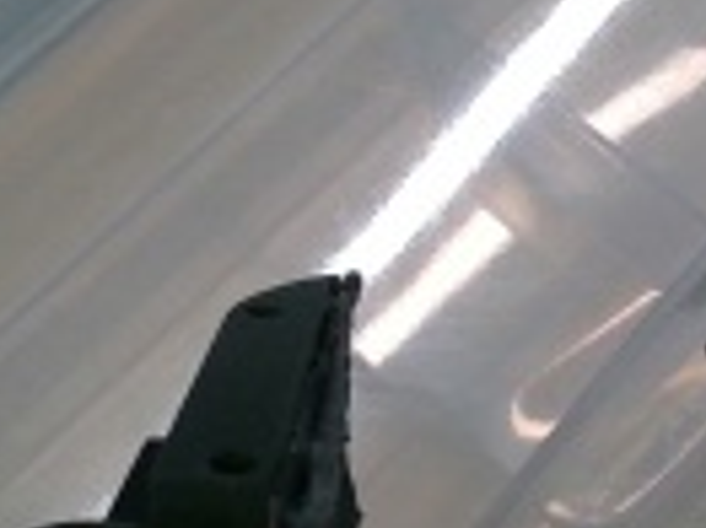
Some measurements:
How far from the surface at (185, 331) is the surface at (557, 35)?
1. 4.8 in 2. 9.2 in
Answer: 1.
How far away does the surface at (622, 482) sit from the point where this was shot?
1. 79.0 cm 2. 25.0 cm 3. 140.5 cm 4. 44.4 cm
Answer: 2.
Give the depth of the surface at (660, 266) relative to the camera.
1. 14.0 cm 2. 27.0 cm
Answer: 2.
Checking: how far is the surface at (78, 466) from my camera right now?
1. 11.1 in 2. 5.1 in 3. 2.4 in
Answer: 1.
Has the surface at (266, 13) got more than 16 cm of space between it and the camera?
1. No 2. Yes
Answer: 2.
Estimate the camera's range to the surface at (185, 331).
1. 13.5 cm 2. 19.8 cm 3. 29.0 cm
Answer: 3.
